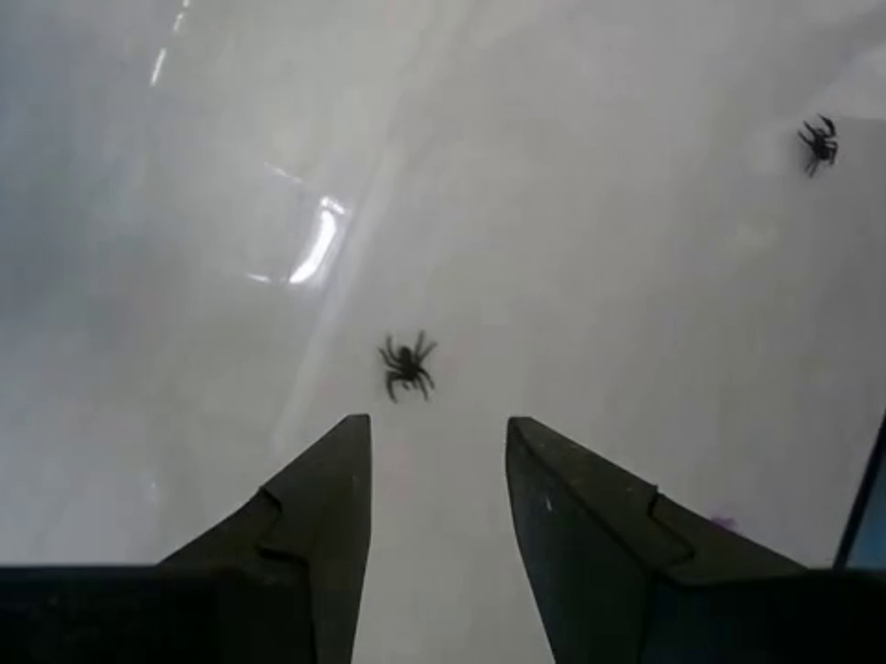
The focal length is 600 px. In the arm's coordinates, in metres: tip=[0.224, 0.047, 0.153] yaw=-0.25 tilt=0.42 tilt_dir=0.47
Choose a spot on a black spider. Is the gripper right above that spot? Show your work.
Black spider: at (407, 364)
Where the gripper would land: (293, 356)
Gap right in the image ≈ 0.053 m
Gap up in the image ≈ -0.005 m
Image right, in the arm's axes = (cos(yaw), sin(yaw)) = (cos(-0.25), sin(-0.25)) = (0.969, -0.247)
Image up, in the arm's axes = (-sin(yaw), cos(yaw)) = (0.247, 0.969)
Move = gap right * image right + gap up * image up = 0.053 * (0.969, -0.247) + (-0.005) * (0.247, 0.969) = (0.050, -0.018) m
Target = tip + move = (0.224, 0.047) + (0.050, -0.018) = (0.274, 0.029) m
Distance to move = sqrt(0.050^2 + (-0.018)^2) = 0.053 m
Lined up (within 0.02 m)? 0.053 >= 0.02, so no
